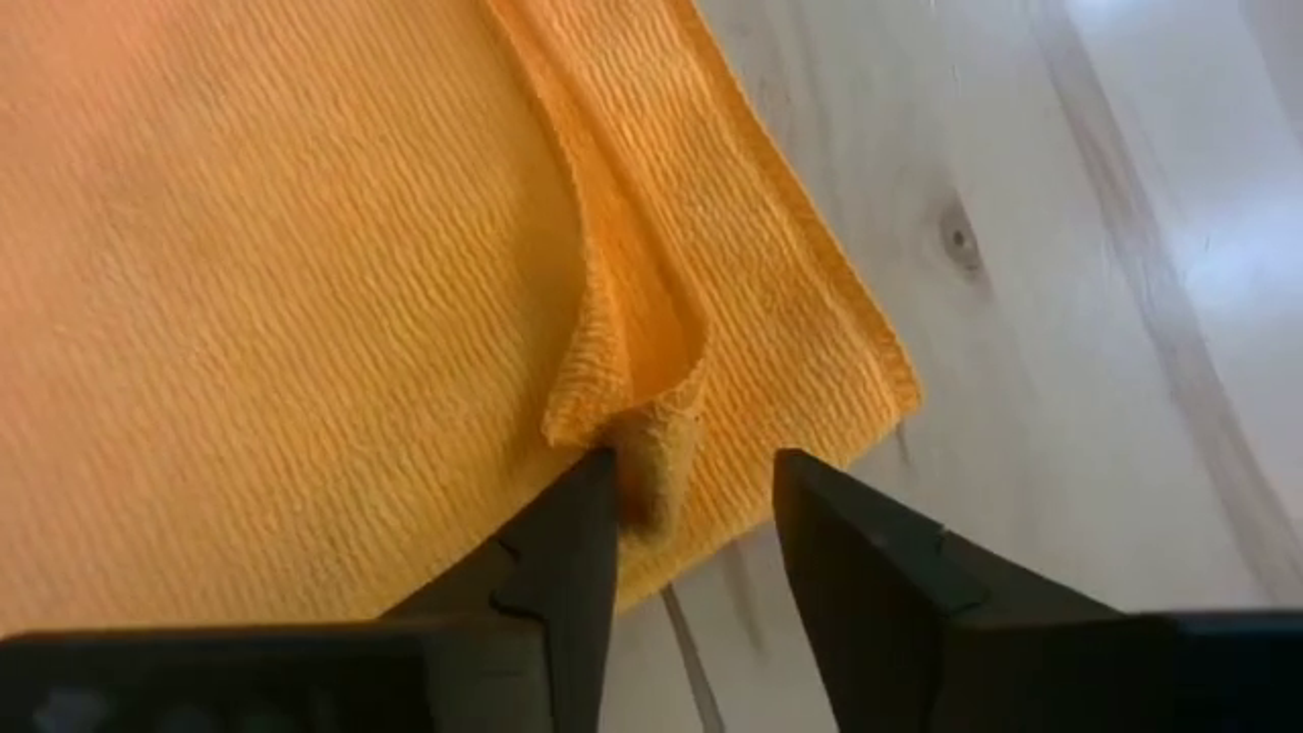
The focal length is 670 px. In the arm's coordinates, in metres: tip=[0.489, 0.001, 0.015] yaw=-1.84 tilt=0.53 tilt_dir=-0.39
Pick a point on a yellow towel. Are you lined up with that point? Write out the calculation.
Yellow towel: pixel (418, 251)
Spot straight below the gripper: (702, 476)
Error right in the picture ≈ -0.052 m
Error up in the picture ≈ 0.039 m
Picture right, in the arm's axes = (cos(yaw), sin(yaw)) = (cos(-1.84), sin(-1.84)) = (-0.266, -0.964)
Picture up, in the arm's axes = (-sin(yaw), cos(yaw)) = (0.964, -0.266)
Move = error right · picture right + error up · picture up = -0.052 · (-0.266, -0.964) + 0.039 · (0.964, -0.266) = (0.051, 0.040) m
Target = tip + move = (0.489, 0.001) + (0.051, 0.040) = (0.540, 0.041) m
Distance to move = √(0.051² + 0.040²) = 0.065 m
Lined up (within 0.02 m)? 0.065 ≥ 0.02, so no
